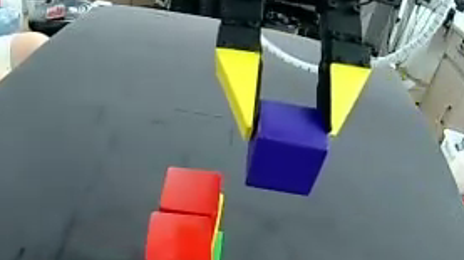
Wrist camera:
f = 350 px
If the purple cube @ (287, 146) were picked up and set down at the top red cube @ (191, 192), it would have traveled across the image to the left.
Vertical direction in the photo, the purple cube @ (287, 146) to the top red cube @ (191, 192): down.
